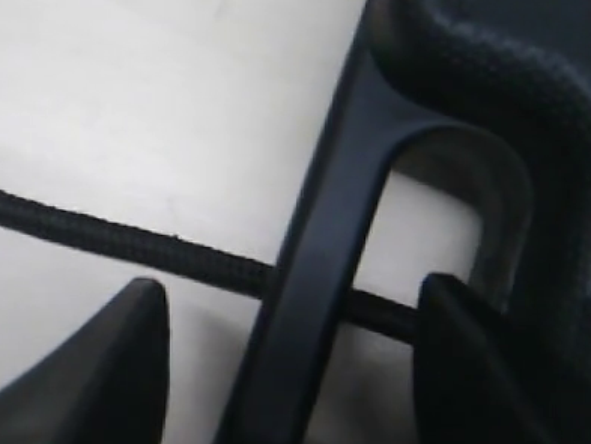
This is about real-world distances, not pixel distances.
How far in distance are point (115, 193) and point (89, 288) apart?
0.022m

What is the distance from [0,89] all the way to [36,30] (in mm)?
16

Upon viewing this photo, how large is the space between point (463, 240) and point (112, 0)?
0.100 meters

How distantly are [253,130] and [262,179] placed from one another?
0.012 metres

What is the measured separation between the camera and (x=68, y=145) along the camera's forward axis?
168 mm

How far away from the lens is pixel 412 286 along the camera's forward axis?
0.166m

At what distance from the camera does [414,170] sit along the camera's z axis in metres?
0.168

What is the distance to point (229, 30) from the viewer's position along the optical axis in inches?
6.88

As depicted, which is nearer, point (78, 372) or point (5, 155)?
point (78, 372)

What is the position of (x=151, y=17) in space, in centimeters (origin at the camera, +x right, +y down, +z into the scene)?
(-3.5, -4.9, 17.4)

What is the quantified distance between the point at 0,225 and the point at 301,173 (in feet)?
0.223

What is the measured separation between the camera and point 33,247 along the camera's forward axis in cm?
16.4

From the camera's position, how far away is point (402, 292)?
166 mm

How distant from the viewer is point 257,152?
171 mm

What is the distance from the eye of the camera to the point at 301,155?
0.562 ft

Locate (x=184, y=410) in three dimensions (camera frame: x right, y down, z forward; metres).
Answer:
(-0.024, 0.040, 0.162)

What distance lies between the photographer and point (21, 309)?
6.36 inches

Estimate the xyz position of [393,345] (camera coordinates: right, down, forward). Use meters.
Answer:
(0.021, 0.026, 0.164)

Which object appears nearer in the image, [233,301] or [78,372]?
[78,372]

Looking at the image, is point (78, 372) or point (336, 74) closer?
point (78, 372)

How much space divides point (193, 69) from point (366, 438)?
0.297 ft
